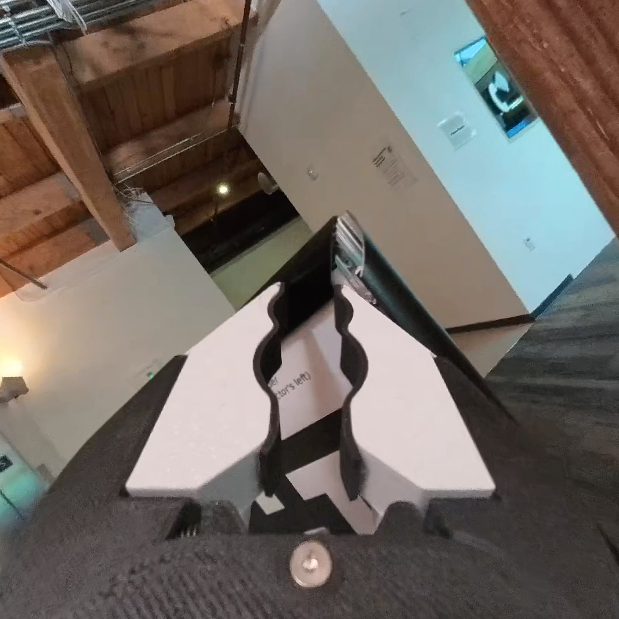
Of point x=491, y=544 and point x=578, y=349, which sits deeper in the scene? Point x=578, y=349.
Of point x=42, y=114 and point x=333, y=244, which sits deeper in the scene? Point x=42, y=114.
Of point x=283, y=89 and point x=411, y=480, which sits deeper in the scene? Point x=283, y=89.
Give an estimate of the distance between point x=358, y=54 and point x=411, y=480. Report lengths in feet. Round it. 10 ft.
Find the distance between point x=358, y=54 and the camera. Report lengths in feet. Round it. 8 ft.
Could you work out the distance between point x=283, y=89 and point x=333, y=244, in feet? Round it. 12 ft.
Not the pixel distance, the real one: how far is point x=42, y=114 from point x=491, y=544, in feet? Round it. 9 ft.
